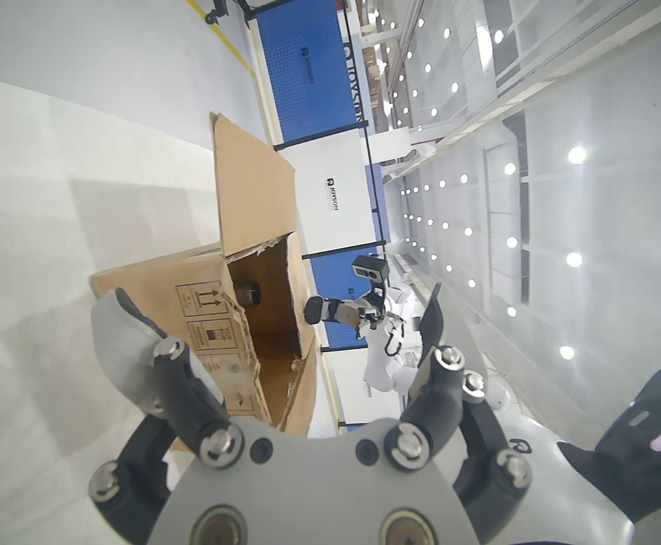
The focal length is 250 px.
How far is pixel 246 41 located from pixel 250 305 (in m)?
3.49

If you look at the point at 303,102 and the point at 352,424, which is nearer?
the point at 303,102

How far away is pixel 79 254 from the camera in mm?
242

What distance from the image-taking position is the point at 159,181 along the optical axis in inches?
14.49

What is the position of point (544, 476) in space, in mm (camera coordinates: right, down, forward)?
(350, 305, 338)

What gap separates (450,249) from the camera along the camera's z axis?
6.90m

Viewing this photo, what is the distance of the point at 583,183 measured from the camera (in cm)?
342.1

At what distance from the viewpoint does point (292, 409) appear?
338 millimetres

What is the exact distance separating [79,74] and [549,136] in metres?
5.82

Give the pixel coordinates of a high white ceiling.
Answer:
(594, 78)

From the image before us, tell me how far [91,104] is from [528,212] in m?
6.07

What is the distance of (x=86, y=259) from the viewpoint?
0.25 metres

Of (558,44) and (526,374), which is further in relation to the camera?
(526,374)

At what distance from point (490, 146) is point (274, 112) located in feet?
15.24

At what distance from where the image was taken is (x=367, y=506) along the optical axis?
47 mm

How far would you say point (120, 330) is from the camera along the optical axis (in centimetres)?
7.5

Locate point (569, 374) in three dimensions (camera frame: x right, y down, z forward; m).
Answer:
(4.434, 1.705, 3.997)

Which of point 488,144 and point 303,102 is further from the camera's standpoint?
point 488,144
